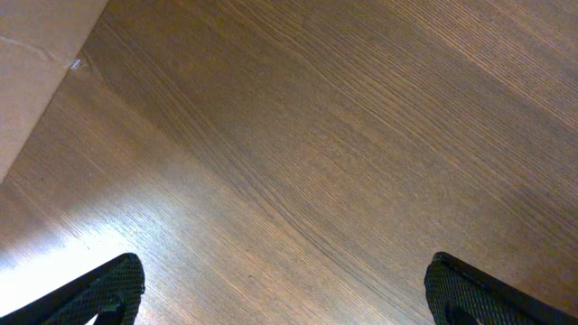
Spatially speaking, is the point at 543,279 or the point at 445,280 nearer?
the point at 445,280

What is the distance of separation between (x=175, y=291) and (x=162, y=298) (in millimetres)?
24

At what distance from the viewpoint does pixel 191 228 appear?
0.380 m

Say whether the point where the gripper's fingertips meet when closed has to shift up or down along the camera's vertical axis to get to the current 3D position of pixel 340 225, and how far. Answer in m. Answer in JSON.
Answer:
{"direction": "down", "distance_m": 0.039}

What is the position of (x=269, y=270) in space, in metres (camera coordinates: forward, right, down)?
(0.363, -0.026, 0.133)

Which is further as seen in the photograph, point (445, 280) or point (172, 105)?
point (172, 105)

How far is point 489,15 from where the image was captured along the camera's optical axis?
311 millimetres

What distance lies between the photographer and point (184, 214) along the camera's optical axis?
381 millimetres

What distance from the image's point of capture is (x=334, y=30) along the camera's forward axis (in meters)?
0.340

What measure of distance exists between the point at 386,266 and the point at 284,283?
0.125m

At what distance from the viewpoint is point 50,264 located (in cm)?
42.3

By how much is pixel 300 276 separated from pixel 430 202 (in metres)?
0.175

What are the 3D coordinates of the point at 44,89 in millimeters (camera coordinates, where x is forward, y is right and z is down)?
(397, -337, -101)

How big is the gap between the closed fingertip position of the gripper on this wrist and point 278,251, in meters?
0.276

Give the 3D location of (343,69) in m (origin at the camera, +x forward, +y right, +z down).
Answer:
(0.339, 0.062, -0.109)

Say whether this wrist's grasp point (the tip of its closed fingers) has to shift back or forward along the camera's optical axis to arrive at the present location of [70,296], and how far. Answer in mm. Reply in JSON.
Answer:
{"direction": "back", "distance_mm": 30}

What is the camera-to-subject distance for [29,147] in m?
0.422

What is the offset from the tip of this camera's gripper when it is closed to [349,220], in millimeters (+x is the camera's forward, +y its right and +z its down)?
(248, 69, 33)

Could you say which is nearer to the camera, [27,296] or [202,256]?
[202,256]

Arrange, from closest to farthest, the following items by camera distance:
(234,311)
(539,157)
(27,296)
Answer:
1. (539,157)
2. (234,311)
3. (27,296)

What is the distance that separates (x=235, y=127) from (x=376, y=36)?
0.645 ft

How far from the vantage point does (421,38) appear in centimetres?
32.3

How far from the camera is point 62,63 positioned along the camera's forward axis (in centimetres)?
39.4

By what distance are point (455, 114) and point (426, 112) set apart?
3.0 centimetres

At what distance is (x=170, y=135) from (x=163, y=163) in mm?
38

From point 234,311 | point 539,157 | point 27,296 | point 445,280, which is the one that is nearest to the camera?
point 445,280

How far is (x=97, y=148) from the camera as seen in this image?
402 millimetres
